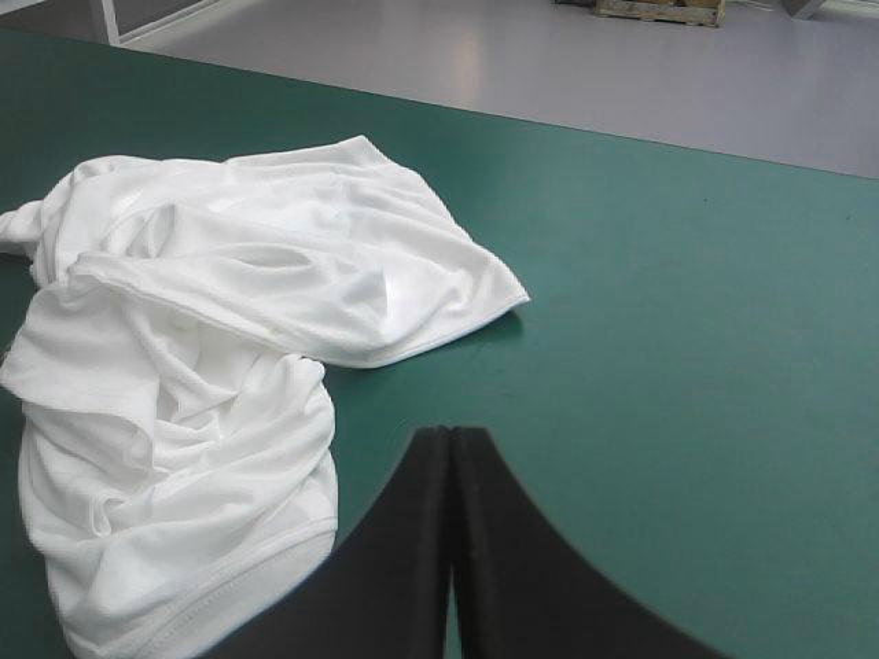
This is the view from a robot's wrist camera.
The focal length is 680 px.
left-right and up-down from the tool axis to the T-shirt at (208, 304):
left 0.123 m, then down 0.057 m
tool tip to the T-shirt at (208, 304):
0.268 m
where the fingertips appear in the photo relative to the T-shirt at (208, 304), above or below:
below
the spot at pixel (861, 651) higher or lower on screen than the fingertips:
lower
